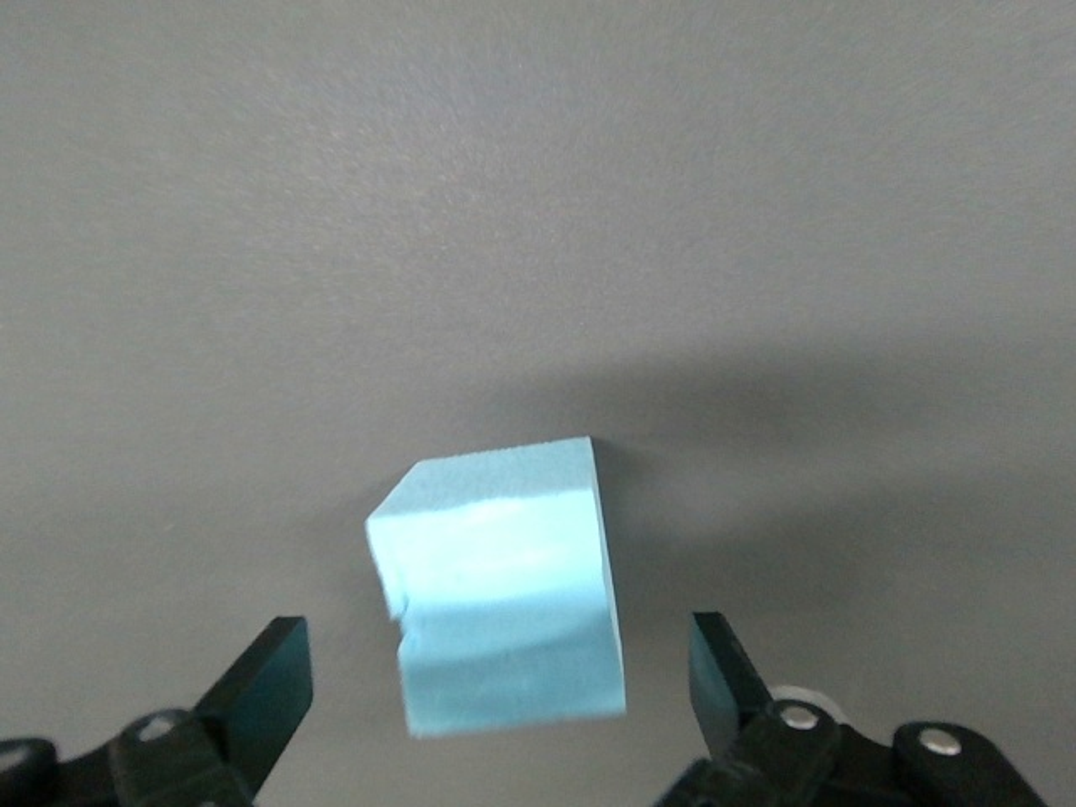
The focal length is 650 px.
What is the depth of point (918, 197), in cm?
19.4
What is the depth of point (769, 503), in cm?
21.4
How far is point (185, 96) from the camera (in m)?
0.20
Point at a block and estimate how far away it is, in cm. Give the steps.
Pixel: (488, 542)
Edge pixels: (387, 606), (608, 574)
Apparent size = √((608 − 387)² + (606 − 574)²) = 223 px
Physical size ≈ 5.7 cm
Distance = focal length × physical size ÷ apparent size = 650 × 5.7 ÷ 223 = 16.6 cm
